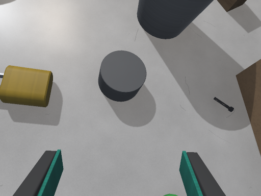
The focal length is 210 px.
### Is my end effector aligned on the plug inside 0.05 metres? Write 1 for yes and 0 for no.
0

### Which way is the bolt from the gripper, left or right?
My answer: right.

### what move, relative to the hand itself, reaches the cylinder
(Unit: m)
Shift 0.001 metres left, 0.027 metres up and 0.069 metres forward.

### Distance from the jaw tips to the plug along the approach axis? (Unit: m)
Looks like 0.053 metres.

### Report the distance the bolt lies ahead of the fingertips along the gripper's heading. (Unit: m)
Roughly 0.089 metres ahead of the tips.

